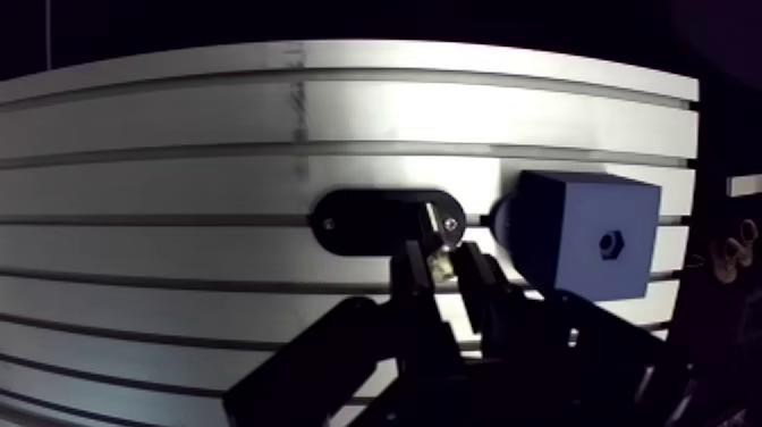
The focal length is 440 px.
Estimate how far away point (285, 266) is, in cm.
30.6
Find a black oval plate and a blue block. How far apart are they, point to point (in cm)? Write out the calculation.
Black oval plate: pixel (380, 222), depth ≈ 28.8 cm
Blue block: pixel (589, 233), depth ≈ 23.1 cm
Difference across the image ≈ 12.1 cm
Depth difference = 28.8 - 23.1 = 5.7 cm
Total distance = sqrt(difference across the image^2 + depth difference^2) = sqrt(12.1^2 + 5.7^2) = 13.4 cm
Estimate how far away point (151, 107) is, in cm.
28.0
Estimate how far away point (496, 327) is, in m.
0.129
